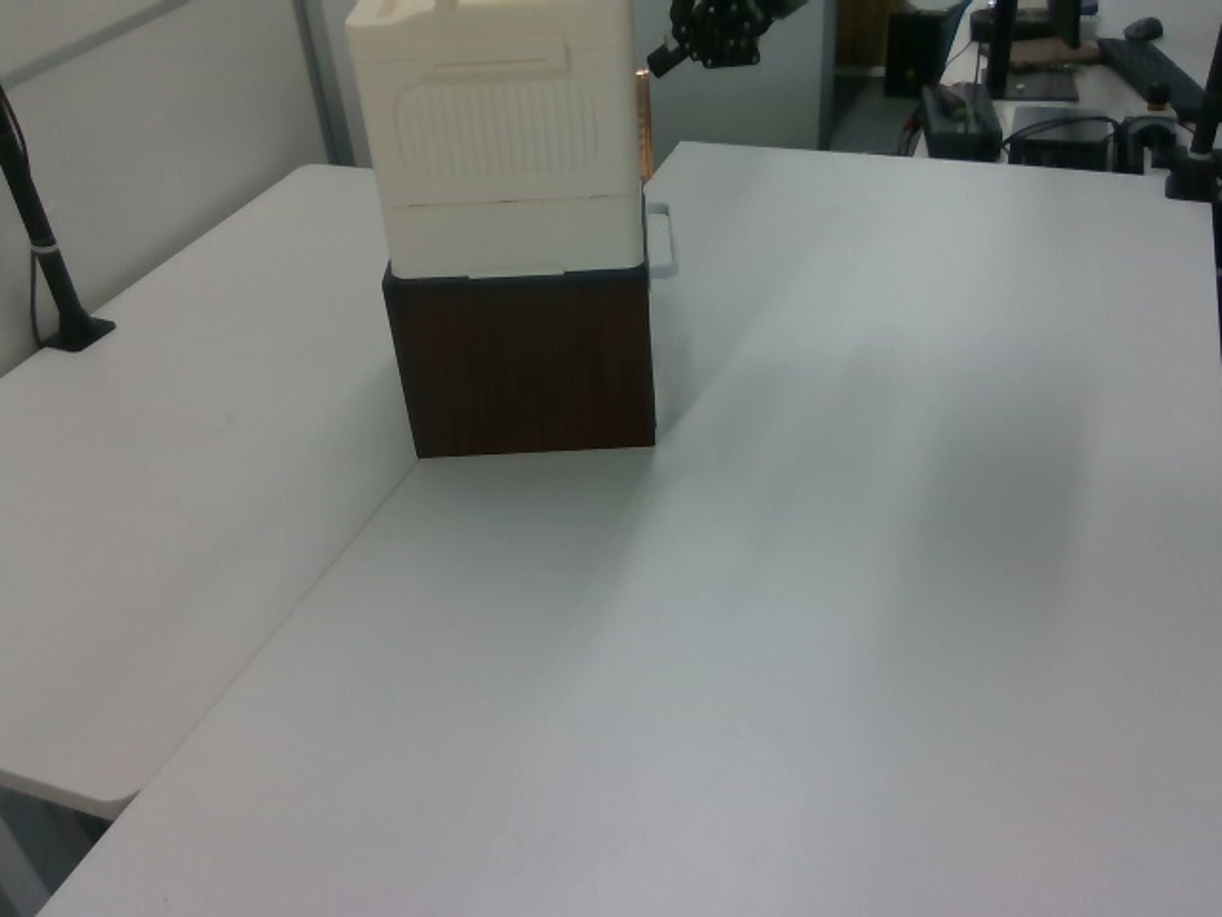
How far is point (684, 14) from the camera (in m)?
1.120
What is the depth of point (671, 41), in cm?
115.5
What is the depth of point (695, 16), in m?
1.143
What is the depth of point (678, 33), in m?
1.136
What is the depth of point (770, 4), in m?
1.100
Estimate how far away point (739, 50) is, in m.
1.173
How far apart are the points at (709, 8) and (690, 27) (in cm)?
3.8
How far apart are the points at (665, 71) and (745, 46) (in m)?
0.084
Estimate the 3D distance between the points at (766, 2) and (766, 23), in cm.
5.0
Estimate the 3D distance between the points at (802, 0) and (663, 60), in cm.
14.6
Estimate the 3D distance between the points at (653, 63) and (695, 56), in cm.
4.2
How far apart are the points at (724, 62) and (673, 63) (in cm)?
5.3
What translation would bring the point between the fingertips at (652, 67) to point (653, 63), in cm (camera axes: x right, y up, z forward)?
0.1, 0.0, -1.2
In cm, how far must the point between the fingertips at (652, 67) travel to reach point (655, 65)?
1.3
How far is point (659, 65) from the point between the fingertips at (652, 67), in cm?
1.6
